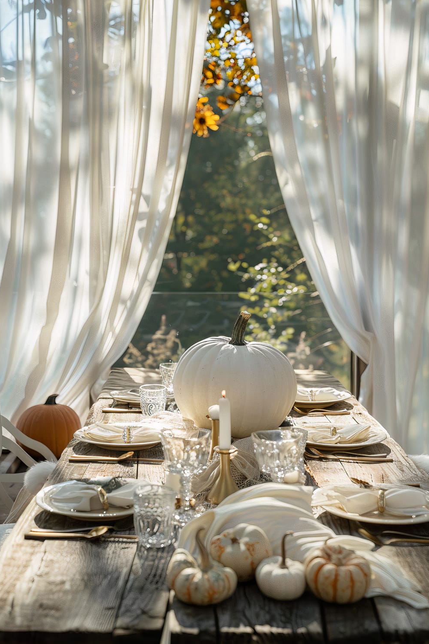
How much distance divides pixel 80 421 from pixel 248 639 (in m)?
2.02

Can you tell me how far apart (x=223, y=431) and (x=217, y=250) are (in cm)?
462

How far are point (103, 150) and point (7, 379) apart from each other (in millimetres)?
1051

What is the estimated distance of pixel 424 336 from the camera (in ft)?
8.68

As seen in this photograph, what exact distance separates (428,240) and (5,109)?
187cm

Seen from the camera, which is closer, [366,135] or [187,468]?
[187,468]

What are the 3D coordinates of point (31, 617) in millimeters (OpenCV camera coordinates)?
(-238, 385, 782)

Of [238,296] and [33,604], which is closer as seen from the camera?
[33,604]

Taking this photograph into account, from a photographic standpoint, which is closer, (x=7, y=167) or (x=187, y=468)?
(x=187, y=468)

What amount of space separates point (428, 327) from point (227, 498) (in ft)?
6.04

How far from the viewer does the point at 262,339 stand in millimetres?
3410

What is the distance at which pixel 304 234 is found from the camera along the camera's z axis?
8.63 ft

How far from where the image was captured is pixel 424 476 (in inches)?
52.7

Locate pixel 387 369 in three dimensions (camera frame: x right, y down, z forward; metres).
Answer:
(0.76, 0.21, 2.64)

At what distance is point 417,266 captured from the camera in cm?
261

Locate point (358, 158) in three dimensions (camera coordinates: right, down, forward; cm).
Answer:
(62, -71, 259)

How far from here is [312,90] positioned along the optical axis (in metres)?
2.58

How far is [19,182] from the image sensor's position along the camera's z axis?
2513 mm

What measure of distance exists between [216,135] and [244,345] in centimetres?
428

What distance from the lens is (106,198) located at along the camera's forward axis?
255 centimetres

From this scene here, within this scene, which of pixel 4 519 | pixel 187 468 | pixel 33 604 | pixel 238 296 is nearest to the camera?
pixel 33 604

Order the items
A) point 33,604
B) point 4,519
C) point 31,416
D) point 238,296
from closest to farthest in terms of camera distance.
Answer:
point 33,604 < point 4,519 < point 31,416 < point 238,296

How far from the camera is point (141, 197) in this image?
2.59m
